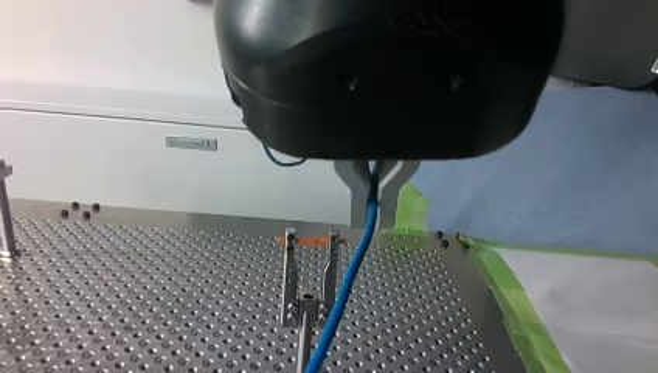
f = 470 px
Comparing pixel (281,221) and the forked clip post near (309,306), the smaller distance from the camera belongs to the forked clip post near (309,306).
Depth-wise, of pixel (104,120) and pixel (166,268), the nearer is pixel (166,268).
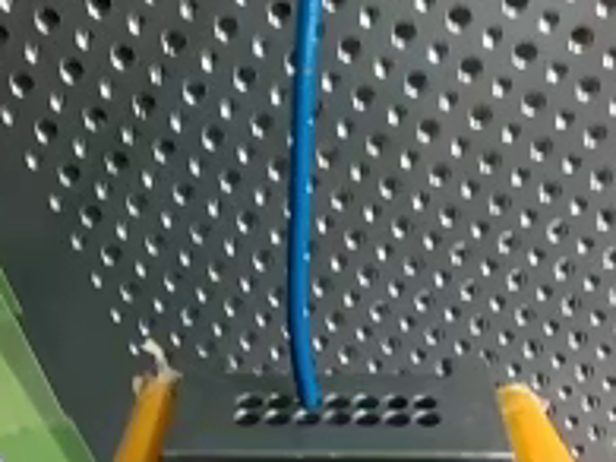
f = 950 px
Comparing pixel (595,147) and the grey perforated connector near (339,447), the smaller distance from the camera belongs to the grey perforated connector near (339,447).
Depth-wise, of pixel (30,441) and pixel (197,235), the nearer is pixel (197,235).
